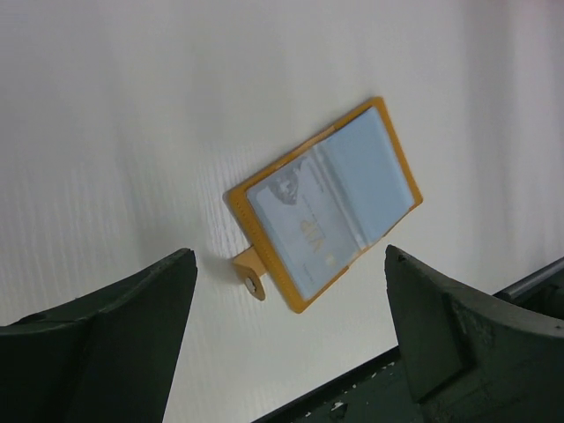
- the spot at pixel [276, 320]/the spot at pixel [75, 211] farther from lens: The spot at pixel [276, 320].
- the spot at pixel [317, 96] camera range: 25.5 cm.
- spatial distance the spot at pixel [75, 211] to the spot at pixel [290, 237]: 13.1 cm.
